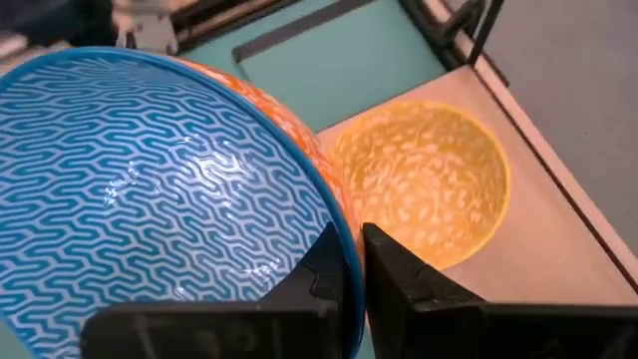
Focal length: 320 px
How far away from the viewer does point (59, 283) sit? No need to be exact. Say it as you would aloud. Five inches.
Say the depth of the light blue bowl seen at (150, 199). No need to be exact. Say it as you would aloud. Five inches.
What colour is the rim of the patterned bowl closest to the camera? Blue
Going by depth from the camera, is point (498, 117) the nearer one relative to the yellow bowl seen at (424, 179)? No.
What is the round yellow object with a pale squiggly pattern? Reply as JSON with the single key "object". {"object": "bowl"}
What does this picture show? A dark gripper is at a patterned blue bowl with an orange outside, close to the camera, while a yellow patterned bowl sits on a pale pinkish surface beyond it.
